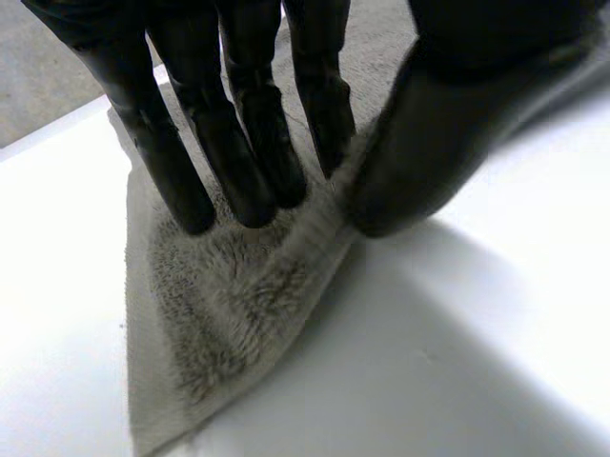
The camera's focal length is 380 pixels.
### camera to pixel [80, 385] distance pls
Close to 17.2cm.

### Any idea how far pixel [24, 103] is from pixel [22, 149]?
Approximately 9.3cm.

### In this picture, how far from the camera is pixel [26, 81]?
55.2cm or so.

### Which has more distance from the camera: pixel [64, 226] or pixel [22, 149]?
The more distant is pixel [22, 149].

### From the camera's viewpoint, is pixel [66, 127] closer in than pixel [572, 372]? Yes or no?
No.

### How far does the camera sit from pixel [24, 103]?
It's roughly 56.3cm from the lens.

